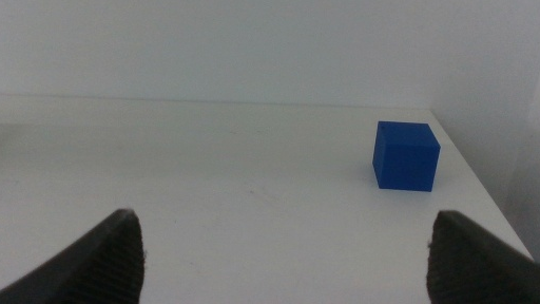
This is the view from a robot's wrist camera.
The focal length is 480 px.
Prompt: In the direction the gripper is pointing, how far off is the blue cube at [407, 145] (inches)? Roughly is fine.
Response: 13 in.

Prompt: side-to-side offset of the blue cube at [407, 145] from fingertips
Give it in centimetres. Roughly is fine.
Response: Right: 13 cm.

